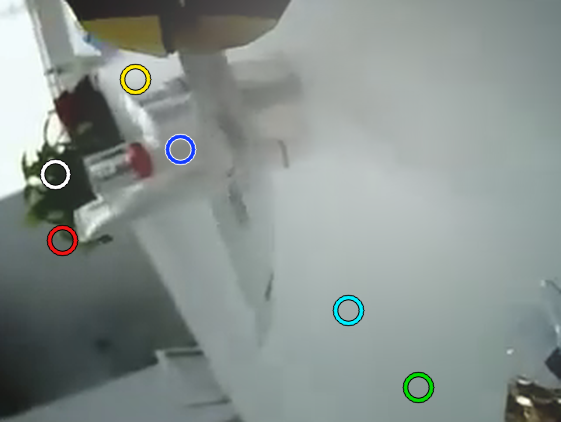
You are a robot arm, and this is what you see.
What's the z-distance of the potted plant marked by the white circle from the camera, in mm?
Roughly 887 mm from the viewpoint.
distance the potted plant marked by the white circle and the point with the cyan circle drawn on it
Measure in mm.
It's about 901 mm.
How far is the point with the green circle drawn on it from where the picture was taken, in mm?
Somewhere near 272 mm.
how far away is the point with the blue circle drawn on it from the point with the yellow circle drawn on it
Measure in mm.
541 mm
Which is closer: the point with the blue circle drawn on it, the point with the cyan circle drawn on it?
The point with the blue circle drawn on it sits closer.
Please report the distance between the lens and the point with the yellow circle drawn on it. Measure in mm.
The depth is 684 mm.
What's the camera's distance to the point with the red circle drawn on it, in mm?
I'd say 2322 mm.
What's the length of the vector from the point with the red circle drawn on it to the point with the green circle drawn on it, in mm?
Roughly 2649 mm.
